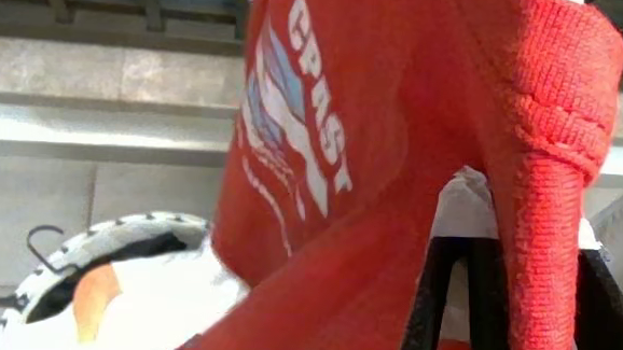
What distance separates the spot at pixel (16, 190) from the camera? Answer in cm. About 137.3 cm from the camera.
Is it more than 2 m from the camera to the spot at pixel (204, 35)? No.
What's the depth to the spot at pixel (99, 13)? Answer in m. Looks like 1.104 m.
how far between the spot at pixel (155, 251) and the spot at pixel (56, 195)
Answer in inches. I'd say 16.8 in.
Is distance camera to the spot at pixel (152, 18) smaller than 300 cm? Yes.
